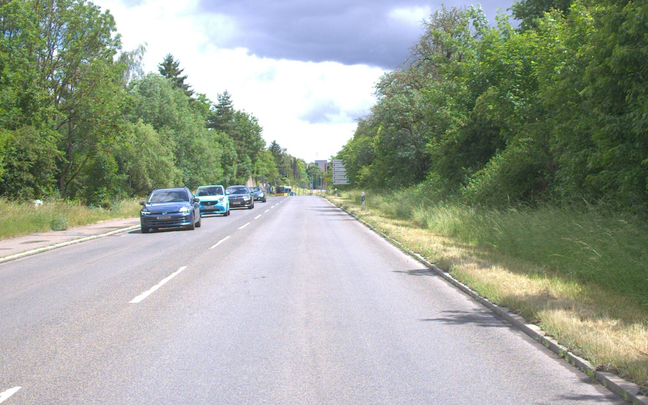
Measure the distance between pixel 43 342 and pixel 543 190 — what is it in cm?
2703

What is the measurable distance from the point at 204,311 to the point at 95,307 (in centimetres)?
140

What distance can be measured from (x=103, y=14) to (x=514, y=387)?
5158cm

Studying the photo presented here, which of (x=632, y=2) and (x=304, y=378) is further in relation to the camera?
(x=632, y=2)

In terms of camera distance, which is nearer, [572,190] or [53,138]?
[572,190]

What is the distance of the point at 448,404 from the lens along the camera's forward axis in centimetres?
819

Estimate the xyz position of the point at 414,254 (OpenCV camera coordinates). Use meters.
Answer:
(1.94, 1.10, 25.27)

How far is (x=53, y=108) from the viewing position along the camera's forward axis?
53.9 m

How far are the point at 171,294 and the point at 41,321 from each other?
2747 millimetres

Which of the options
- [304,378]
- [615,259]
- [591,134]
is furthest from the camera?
[591,134]

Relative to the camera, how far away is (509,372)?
9.60 metres

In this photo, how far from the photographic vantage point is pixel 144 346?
11.0 m

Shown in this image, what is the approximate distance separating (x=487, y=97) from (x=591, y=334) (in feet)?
125

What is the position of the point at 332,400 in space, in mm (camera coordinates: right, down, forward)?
(58, 1383, 8269)

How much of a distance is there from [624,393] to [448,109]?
45.9 metres

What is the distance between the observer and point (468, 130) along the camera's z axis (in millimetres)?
46359

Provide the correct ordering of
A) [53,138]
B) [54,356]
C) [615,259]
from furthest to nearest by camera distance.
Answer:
[53,138] → [615,259] → [54,356]

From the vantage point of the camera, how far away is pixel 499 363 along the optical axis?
33.3 feet

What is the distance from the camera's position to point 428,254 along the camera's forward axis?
77.7 feet

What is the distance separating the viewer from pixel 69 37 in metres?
65.9

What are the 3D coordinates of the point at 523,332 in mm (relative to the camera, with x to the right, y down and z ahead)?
(2051, 1327, 12119)

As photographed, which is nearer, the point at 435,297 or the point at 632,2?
the point at 435,297

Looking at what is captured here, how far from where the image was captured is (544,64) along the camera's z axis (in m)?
39.9
